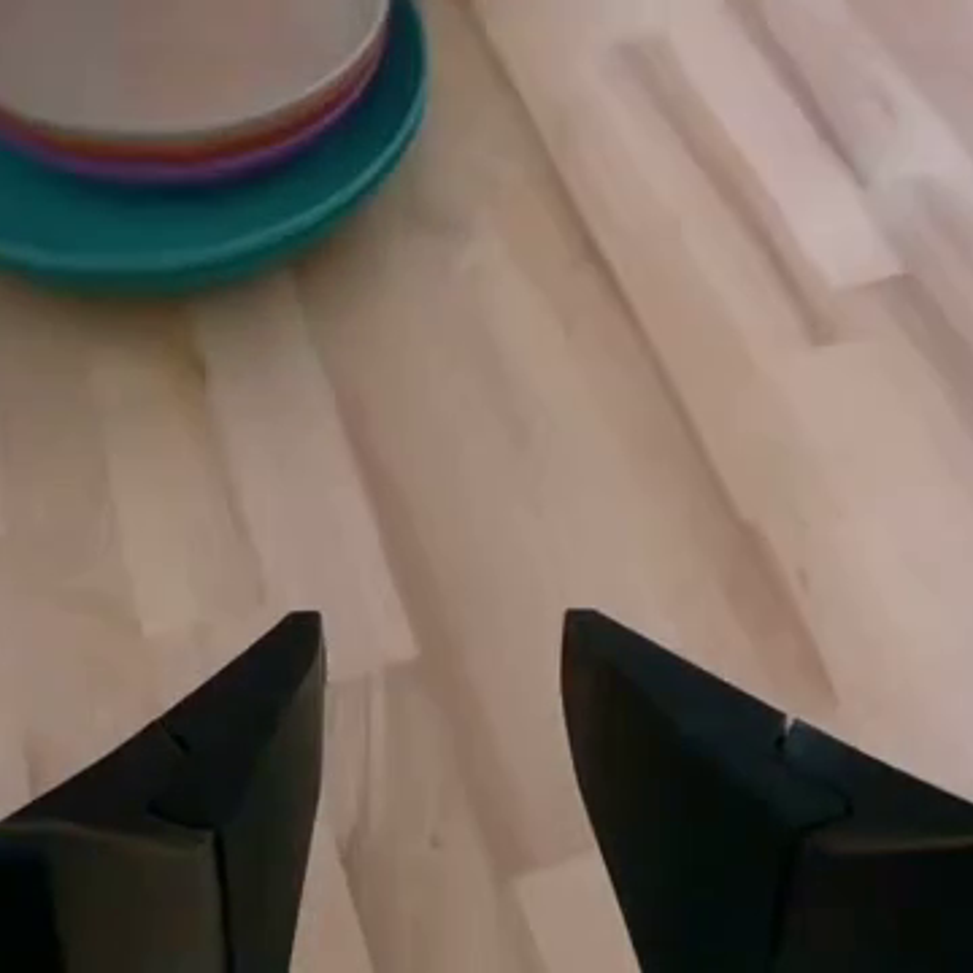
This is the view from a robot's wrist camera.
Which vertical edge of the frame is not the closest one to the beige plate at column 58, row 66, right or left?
right

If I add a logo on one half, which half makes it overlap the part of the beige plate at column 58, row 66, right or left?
left

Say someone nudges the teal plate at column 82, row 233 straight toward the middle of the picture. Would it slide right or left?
right

